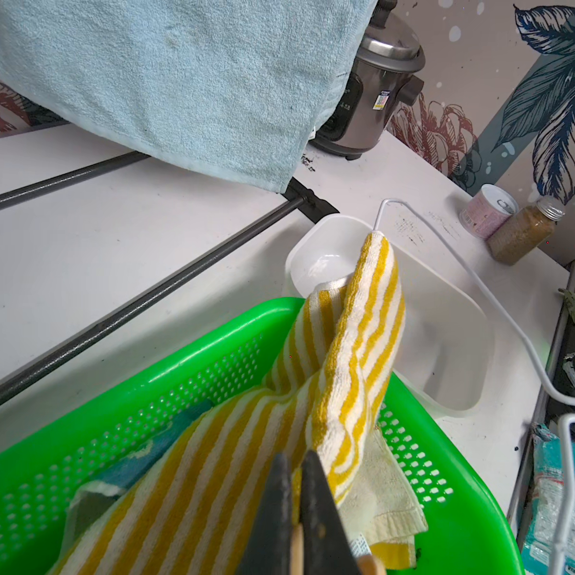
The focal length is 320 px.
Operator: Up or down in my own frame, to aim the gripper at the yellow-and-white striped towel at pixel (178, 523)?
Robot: Down.
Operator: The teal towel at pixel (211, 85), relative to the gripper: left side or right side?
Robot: Left.
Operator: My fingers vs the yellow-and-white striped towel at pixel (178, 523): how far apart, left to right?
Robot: Left by 6.0 cm.
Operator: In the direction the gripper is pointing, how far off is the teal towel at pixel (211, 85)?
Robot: Approx. 31.5 cm.
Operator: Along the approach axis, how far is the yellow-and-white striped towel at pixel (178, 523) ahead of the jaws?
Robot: Approx. 3.5 cm.
